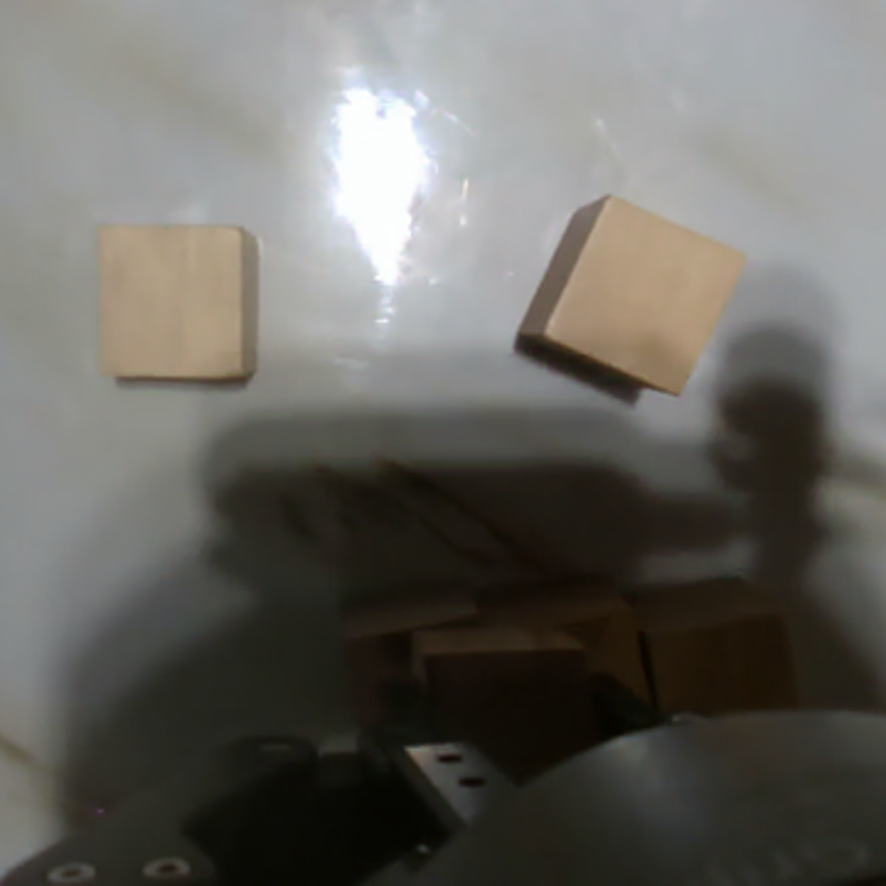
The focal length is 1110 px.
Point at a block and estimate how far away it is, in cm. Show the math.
Pixel: (641, 279)
Edges: (602, 363), (665, 221)
Size in pixels = √((665 − 602)² + (363 − 221)²) = 155 px
Actual size ≈ 3.0 cm
Depth = focal length × actual size / size in pixels = 1110 × 3.0 / 155 = 21.5 cm
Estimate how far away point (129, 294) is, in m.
0.221
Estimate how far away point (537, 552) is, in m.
0.255
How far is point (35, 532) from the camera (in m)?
0.257
